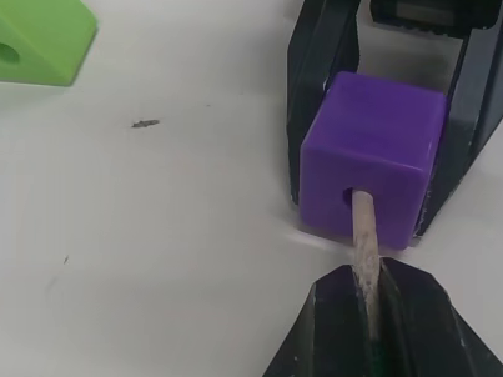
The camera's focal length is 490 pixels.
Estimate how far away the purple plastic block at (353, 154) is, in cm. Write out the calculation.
Physical span ≈ 2.7 cm
Endpoints: (303, 142), (429, 174)
Span in pixels = √((429 − 303)² + (174 − 142)²) = 130 px
Distance = focal length × physical span ÷ span in pixels = 490 × 2.7 ÷ 130 = 10.2 cm
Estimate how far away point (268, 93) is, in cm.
14.4
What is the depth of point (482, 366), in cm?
6.6
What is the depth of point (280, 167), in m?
0.130
